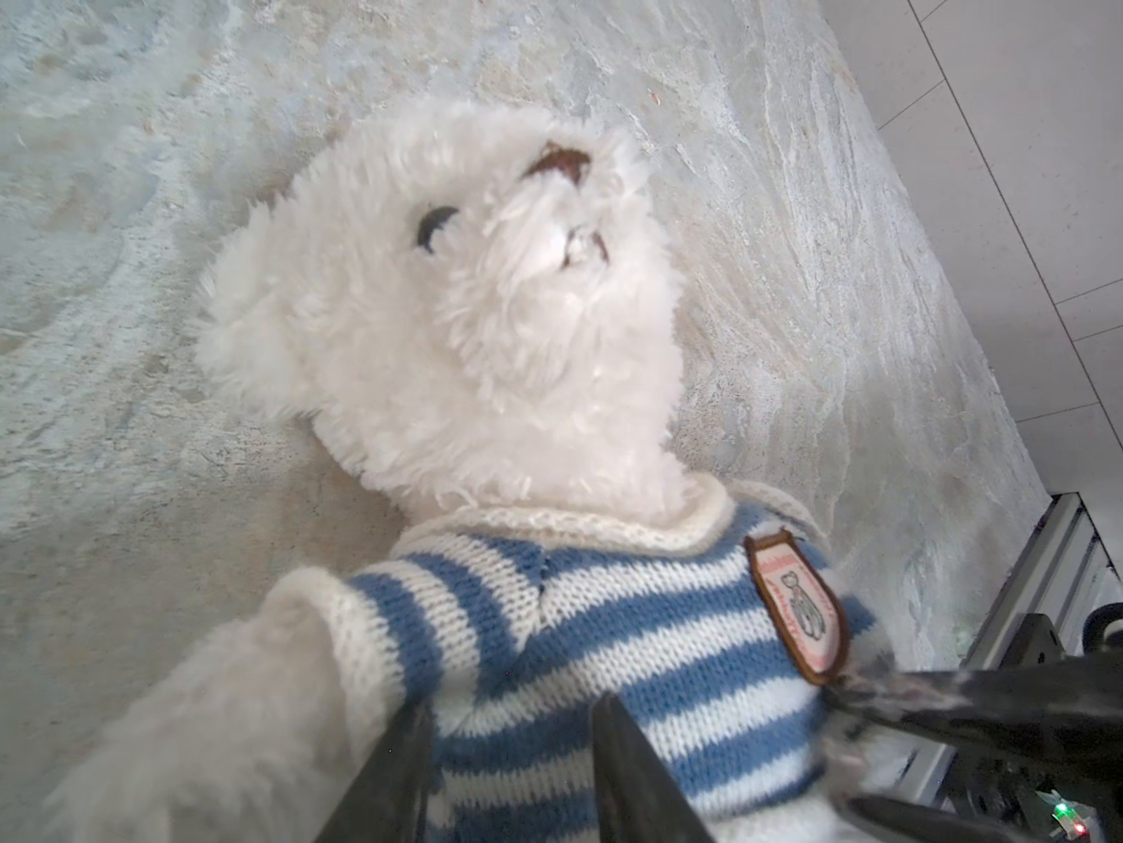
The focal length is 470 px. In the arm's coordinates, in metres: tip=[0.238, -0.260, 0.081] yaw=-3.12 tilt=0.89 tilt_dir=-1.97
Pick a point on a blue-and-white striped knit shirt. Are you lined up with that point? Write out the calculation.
Blue-and-white striped knit shirt: pixel (494, 627)
Spot straight below the gripper: (506, 720)
Error right in the image ≈ -0.006 m
Error up in the image ≈ 0.016 m
Image right, in the arm's axes = (cos(yaw), sin(yaw)) = (cos(-3.12), sin(-3.12)) = (-1.000, -0.022)
Image up, in the arm's axes = (-sin(yaw), cos(yaw)) = (0.022, -1.000)
Move = error right × image right + error up × image up = -0.006 × (-1.000, -0.022) + 0.016 × (0.022, -1.000) = (0.006, -0.016) m
Goal = tip + move = (0.238, -0.260) + (0.006, -0.016) = (0.244, -0.276) m
Length of the move = √(0.006² + (-0.016)²) = 0.017 m
Lined up (within 0.02 m)? 0.017 < 0.02, so yes
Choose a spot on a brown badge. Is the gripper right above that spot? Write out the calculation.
Brown badge: pixel (803, 607)
Spot straight below the gripper: (506, 720)
Error right in the image ≈ 0.076 m
Error up in the image ≈ 0.019 m
Image right, in the arm's axes = (cos(yaw), sin(yaw)) = (cos(-3.12), sin(-3.12)) = (-1.000, -0.022)
Image up, in the arm's axes = (-sin(yaw), cos(yaw)) = (0.022, -1.000)
Move = error right × image right + error up × image up = 0.076 × (-1.000, -0.022) + 0.019 × (0.022, -1.000) = (-0.076, -0.021) m
Goal = tip + move = (0.238, -0.260) + (-0.076, -0.021) = (0.162, -0.281) m
Length of the move = √((-0.076)² + (-0.021)²) = 0.079 m
Lined up (within 0.02 m)? 0.079 ≥ 0.02, so no
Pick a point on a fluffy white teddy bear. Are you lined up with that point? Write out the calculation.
Fluffy white teddy bear: pixel (443, 303)
Spot straight below the gripper: (506, 720)
Error right in the image ≈ -0.018 m
Error up in the image ≈ 0.083 m
Image right, in the arm's axes = (cos(yaw), sin(yaw)) = (cos(-3.12), sin(-3.12)) = (-1.000, -0.022)
Image up, in the arm's axes = (-sin(yaw), cos(yaw)) = (0.022, -1.000)
Move = error right × image right + error up × image up = -0.018 × (-1.000, -0.022) + 0.083 × (0.022, -1.000) = (0.020, -0.083) m
Goal = tip + move = (0.238, -0.260) + (0.020, -0.083) = (0.258, -0.343) m
Length of the move = √(0.020² + (-0.083)²) = 0.085 m
Lined up (within 0.02 m)? 0.085 ≥ 0.02, so no
